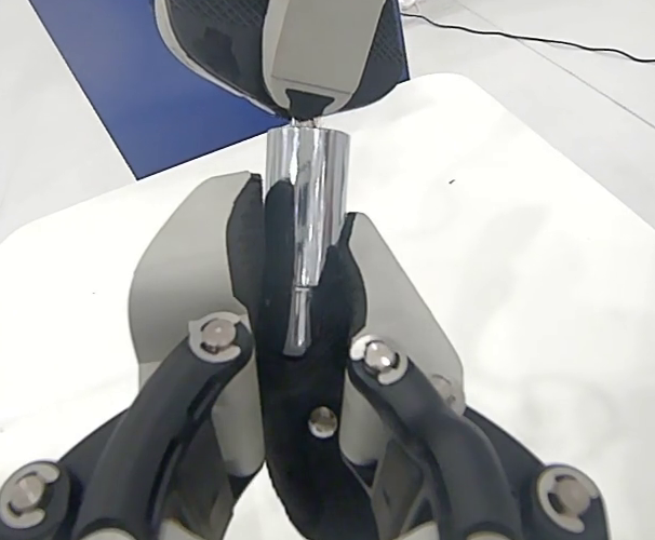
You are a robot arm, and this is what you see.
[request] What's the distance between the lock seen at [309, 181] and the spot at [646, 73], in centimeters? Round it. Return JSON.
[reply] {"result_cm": 181}
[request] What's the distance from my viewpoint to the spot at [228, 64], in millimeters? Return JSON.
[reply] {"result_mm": 109}
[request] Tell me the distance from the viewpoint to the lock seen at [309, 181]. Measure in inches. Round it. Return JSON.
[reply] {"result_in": 4}
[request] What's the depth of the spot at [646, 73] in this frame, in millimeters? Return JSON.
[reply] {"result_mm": 1528}
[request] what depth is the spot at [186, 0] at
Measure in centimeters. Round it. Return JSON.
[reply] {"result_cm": 10}
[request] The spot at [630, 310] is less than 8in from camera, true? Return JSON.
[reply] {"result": false}
